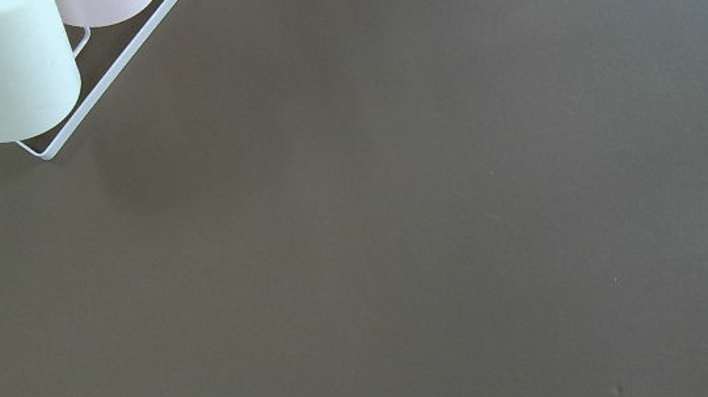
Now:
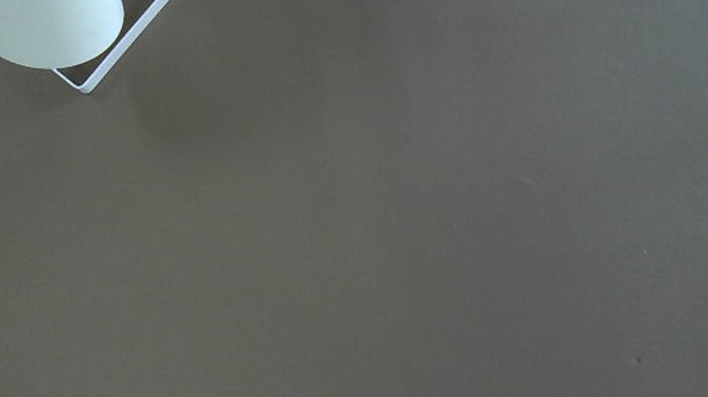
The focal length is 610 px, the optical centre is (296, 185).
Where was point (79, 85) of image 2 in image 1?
[40, 153]
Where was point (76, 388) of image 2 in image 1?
out of view
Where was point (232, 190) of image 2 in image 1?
[201, 248]
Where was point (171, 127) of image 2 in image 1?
[135, 189]
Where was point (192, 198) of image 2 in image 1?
[161, 259]
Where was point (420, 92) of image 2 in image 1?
[381, 137]
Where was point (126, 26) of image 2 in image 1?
[84, 92]
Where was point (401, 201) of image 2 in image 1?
[371, 246]
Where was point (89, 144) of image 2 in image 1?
[54, 212]
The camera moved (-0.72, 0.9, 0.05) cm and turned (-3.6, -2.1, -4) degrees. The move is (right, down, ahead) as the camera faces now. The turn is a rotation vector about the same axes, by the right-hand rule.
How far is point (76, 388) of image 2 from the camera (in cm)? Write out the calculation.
Same point in image 1: out of view, so can't triangulate
Estimated depth ≈ 39.1 cm
